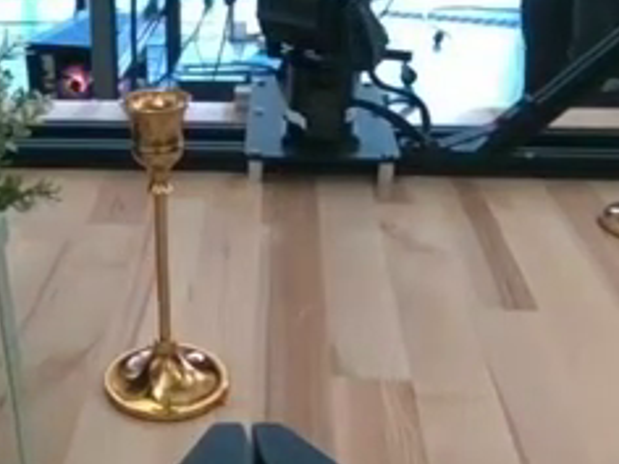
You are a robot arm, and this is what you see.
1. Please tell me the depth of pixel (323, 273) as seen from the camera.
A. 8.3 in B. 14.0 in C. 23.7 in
C. 23.7 in
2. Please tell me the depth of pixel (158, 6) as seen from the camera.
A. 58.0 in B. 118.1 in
B. 118.1 in
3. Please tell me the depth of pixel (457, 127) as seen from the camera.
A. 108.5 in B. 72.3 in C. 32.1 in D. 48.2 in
C. 32.1 in
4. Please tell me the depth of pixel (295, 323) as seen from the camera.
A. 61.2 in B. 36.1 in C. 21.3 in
C. 21.3 in
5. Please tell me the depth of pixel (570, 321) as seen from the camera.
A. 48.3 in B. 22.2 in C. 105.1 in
B. 22.2 in
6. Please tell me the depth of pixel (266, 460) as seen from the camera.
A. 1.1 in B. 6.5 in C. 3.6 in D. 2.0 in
C. 3.6 in
